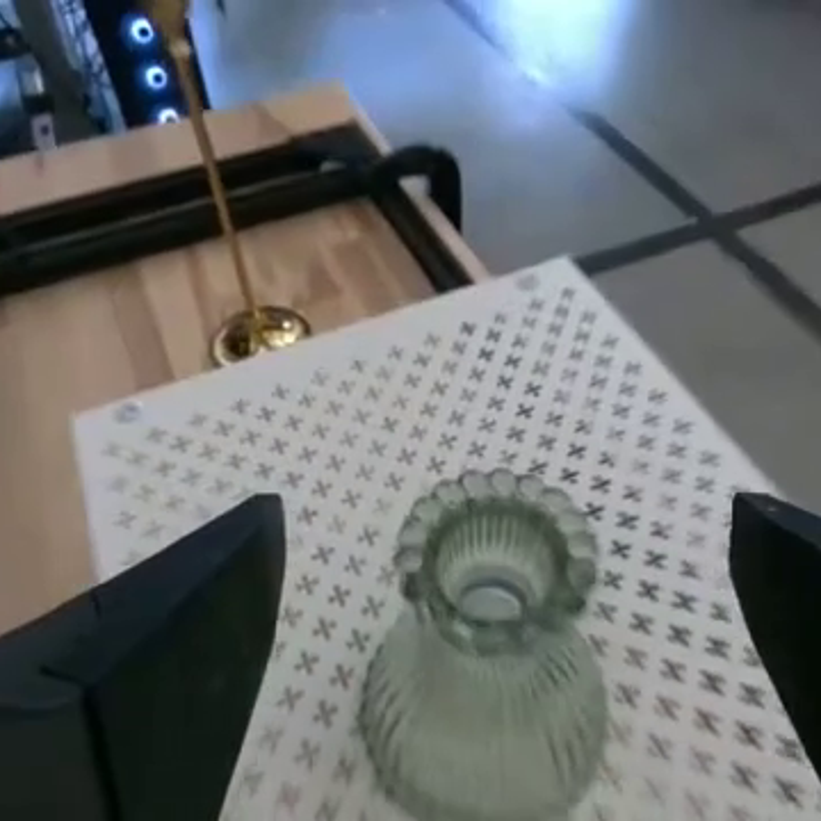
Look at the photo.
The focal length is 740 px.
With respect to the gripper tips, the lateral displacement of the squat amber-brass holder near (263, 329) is 13.6 cm left.
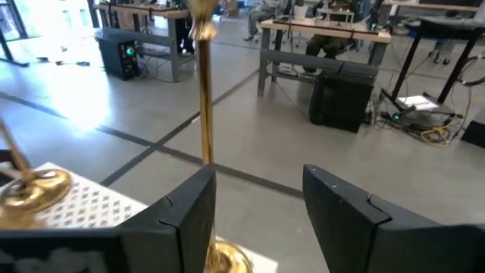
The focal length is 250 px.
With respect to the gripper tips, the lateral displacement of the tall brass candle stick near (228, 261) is 2.2 cm left.
